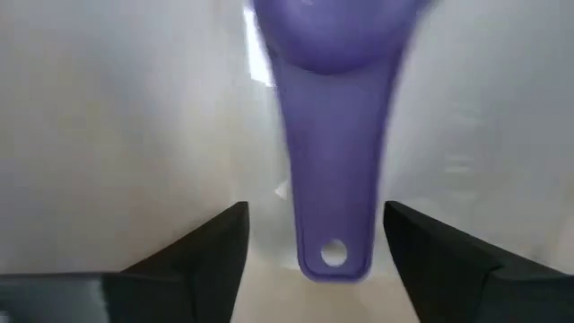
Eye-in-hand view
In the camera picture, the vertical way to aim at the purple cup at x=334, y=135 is up.
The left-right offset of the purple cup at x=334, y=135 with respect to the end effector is 0.5 centimetres right.
